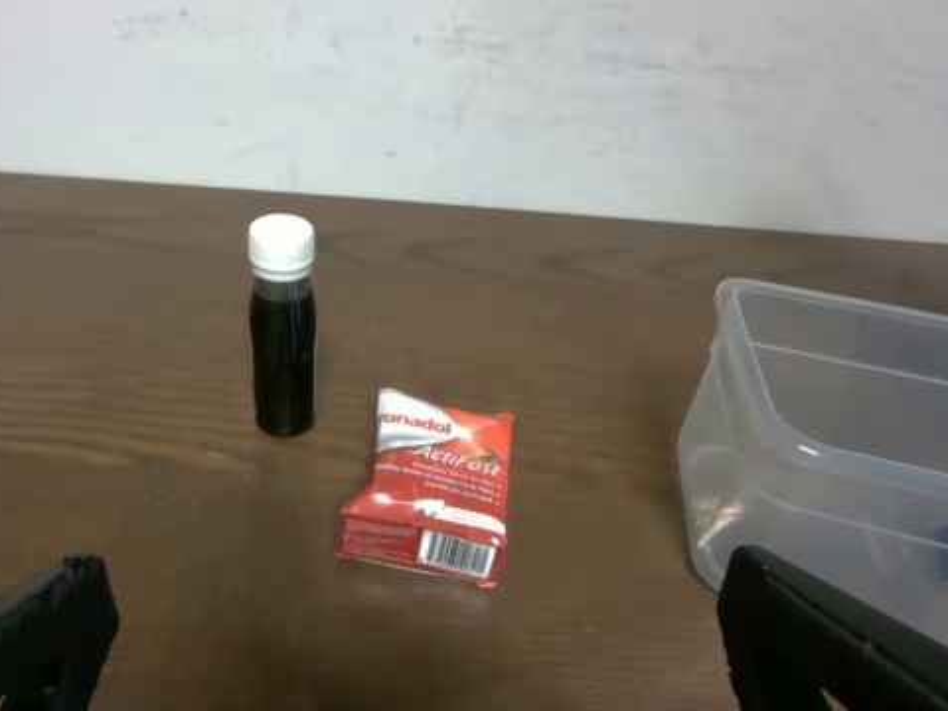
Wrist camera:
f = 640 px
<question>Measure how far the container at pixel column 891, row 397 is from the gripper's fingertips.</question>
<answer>about 15.0 in</answer>
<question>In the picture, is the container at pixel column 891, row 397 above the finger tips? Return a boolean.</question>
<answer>true</answer>
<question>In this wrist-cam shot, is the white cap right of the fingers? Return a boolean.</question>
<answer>false</answer>
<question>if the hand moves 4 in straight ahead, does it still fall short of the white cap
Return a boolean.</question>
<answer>true</answer>
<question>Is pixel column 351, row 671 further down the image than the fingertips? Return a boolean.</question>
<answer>true</answer>
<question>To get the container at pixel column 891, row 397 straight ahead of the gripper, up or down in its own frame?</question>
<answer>down</answer>
